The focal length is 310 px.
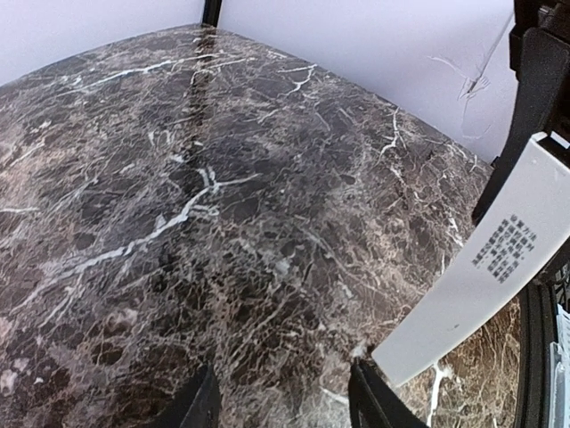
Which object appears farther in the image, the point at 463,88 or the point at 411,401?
the point at 463,88

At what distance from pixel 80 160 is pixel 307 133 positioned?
0.245 m

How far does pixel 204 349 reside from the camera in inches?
6.49

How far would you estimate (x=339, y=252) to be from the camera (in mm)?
239

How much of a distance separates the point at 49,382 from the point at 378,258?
254 mm

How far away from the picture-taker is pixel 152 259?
0.194 m

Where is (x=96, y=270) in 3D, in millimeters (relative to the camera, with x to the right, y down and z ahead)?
(-120, 37, 176)

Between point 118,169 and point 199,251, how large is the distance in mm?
109

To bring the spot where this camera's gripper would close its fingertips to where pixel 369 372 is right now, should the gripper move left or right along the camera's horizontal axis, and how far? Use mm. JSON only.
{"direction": "right", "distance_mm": 25}

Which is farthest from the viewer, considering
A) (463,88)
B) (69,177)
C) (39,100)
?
(463,88)

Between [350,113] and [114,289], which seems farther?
[350,113]

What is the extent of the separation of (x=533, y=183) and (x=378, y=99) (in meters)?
0.473

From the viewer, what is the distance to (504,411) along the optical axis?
168mm

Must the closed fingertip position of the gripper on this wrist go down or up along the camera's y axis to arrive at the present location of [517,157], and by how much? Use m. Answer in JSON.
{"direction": "up", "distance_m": 0.074}

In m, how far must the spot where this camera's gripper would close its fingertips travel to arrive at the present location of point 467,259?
0.080

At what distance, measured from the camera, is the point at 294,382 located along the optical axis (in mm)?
164

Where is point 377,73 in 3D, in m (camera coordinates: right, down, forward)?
(0.200, -0.285, 0.549)

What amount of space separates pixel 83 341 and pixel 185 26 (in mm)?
623

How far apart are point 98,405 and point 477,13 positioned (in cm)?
70.0

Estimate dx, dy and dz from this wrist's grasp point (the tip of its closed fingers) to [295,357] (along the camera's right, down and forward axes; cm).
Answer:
(0.8, 3.3, 8.3)

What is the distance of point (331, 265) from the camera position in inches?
9.05

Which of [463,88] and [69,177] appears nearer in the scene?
[69,177]

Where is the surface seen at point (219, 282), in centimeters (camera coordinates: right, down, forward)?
(-3.9, 4.4, 19.7)

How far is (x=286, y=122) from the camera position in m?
0.351

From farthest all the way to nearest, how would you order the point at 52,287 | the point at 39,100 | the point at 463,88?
the point at 463,88 > the point at 39,100 > the point at 52,287

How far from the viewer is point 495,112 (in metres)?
0.471

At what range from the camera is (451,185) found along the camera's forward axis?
0.363 meters
